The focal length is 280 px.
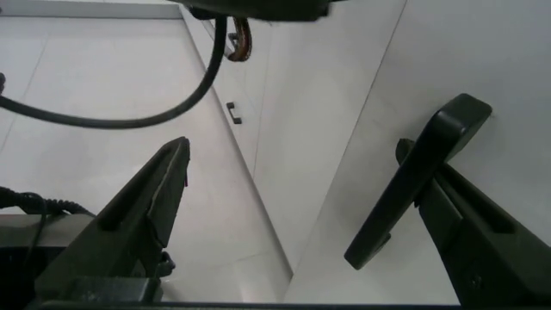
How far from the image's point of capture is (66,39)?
5.146ft

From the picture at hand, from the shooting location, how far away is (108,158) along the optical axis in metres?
0.983

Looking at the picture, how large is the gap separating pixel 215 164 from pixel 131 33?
4.046ft

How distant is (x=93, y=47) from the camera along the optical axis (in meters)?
1.531

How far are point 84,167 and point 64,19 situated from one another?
1.357m

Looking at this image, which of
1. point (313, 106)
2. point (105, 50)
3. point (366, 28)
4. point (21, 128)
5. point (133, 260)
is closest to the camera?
point (133, 260)

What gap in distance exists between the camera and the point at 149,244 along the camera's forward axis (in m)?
0.086

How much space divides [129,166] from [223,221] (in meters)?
0.398

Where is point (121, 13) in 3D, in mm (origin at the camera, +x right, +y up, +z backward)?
(-938, 870, -1742)

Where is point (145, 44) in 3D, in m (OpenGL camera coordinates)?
(-0.737, 0.633, -1.631)

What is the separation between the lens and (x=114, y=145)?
103.3 cm

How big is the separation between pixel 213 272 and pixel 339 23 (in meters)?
0.655

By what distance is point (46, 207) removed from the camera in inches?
21.33

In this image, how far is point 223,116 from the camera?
4.023 ft

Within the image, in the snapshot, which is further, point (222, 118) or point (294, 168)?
point (222, 118)

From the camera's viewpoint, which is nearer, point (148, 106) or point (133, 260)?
point (133, 260)

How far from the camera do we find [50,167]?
933 millimetres
